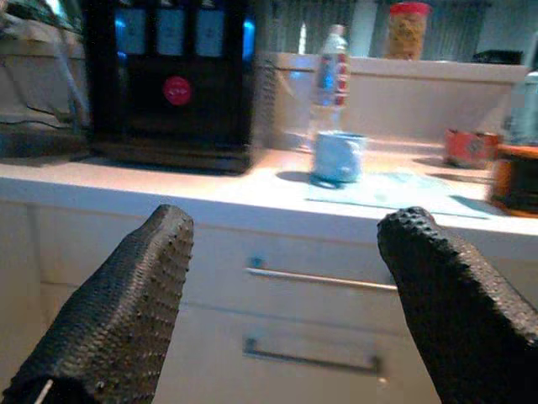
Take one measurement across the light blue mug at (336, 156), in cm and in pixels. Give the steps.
True size ≈ 7.2 cm
Opposite edges: (314, 152), (360, 161)
Size in the image = √((360 − 314)² + (161 − 152)²) = 47 px
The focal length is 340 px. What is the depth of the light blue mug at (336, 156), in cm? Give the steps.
Depth = focal length × true size ÷ size in the image = 340 × 7.2 ÷ 47 = 52.1 cm
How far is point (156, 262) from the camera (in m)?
0.074
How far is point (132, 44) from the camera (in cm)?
53.3
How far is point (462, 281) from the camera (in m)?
0.068
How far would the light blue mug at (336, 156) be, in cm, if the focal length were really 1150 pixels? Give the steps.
Depth = focal length × true size ÷ size in the image = 1150 × 7.2 ÷ 47 = 176.2 cm
